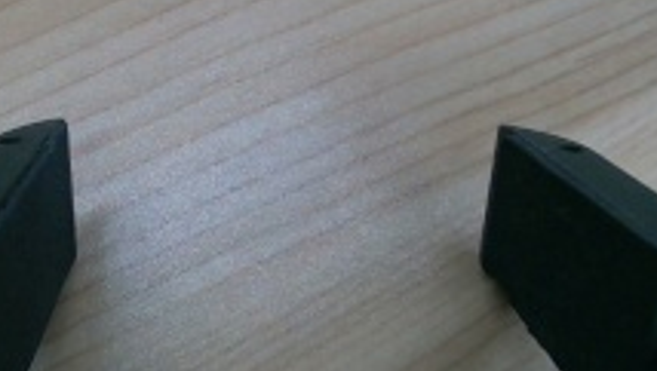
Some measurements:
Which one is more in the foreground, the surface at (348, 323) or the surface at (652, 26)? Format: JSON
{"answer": "surface at (348, 323)"}
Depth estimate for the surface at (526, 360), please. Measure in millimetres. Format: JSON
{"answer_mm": 108}
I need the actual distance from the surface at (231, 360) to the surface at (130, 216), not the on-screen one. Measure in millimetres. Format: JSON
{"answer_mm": 28}
